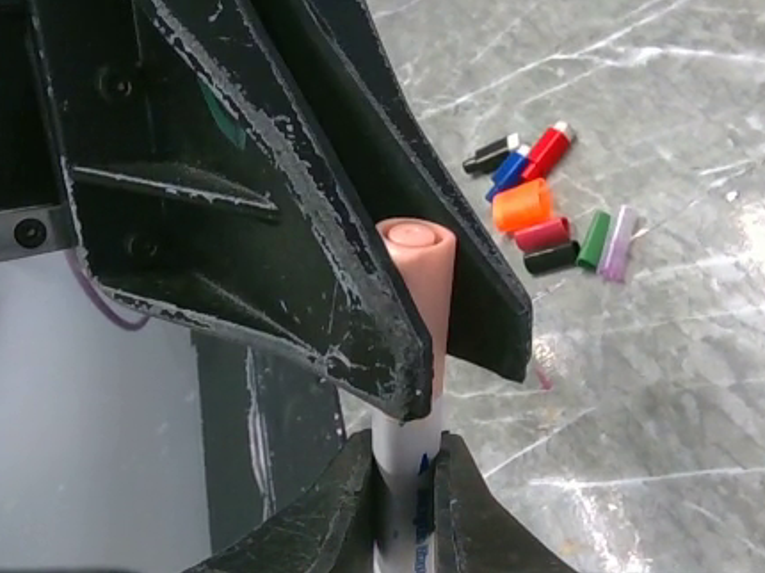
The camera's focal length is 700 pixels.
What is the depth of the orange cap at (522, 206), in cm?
40.2
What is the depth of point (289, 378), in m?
0.479
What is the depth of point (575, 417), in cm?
35.0
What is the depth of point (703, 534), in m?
0.295
